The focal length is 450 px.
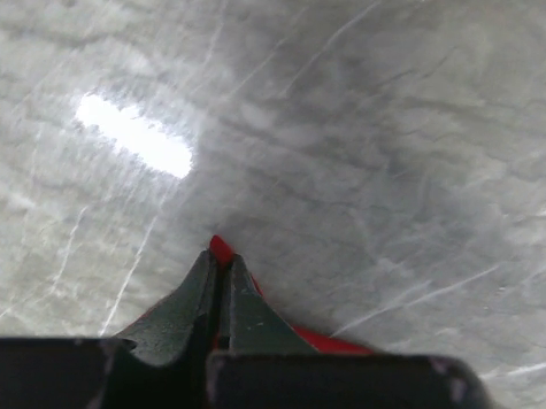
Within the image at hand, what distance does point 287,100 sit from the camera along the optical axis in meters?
0.131

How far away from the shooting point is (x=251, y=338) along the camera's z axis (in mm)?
80

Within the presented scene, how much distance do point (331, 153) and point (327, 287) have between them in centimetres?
4.8

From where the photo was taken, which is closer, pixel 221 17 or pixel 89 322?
pixel 221 17

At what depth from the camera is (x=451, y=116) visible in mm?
133

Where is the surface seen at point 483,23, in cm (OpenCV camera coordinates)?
(5.6, -4.8, 12.3)

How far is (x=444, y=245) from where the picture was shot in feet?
0.492

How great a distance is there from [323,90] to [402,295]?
3.00 inches

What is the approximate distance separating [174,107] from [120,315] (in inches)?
3.17

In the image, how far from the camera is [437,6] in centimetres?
12.1

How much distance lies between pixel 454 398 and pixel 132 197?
0.126 m

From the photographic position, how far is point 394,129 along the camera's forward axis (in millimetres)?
135

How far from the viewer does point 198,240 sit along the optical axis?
149mm

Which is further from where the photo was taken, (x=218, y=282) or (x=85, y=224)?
(x=85, y=224)

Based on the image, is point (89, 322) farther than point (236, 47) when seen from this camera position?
Yes

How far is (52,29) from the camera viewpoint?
0.402 ft

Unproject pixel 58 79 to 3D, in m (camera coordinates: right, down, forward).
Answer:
(-0.063, -0.037, 0.128)

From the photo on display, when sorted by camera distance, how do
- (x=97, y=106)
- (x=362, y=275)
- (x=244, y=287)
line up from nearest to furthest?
(x=244, y=287) → (x=97, y=106) → (x=362, y=275)

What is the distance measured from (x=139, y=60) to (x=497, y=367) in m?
0.164

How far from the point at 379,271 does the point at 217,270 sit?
0.192 ft

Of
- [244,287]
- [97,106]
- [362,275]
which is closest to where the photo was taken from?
[244,287]

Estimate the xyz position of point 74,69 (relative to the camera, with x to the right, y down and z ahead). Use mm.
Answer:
(-58, -39, 127)

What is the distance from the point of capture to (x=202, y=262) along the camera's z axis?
0.431ft
